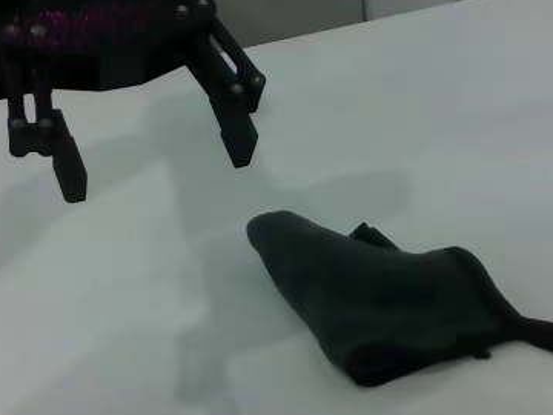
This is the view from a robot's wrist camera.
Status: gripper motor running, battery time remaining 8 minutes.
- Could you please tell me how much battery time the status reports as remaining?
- The status reports 8 minutes of battery time remaining.
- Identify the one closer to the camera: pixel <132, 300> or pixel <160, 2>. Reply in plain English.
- The nearer one is pixel <160, 2>.
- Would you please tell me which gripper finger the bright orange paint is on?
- Neither; the gripper fingers are black.
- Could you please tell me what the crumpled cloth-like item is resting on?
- It is resting on a white surface.
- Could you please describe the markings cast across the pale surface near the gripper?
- Soft, blurry grey shadows
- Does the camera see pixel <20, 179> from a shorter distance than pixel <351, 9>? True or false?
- true
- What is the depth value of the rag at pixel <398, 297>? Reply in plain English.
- Roughly 441mm from the viewpoint.
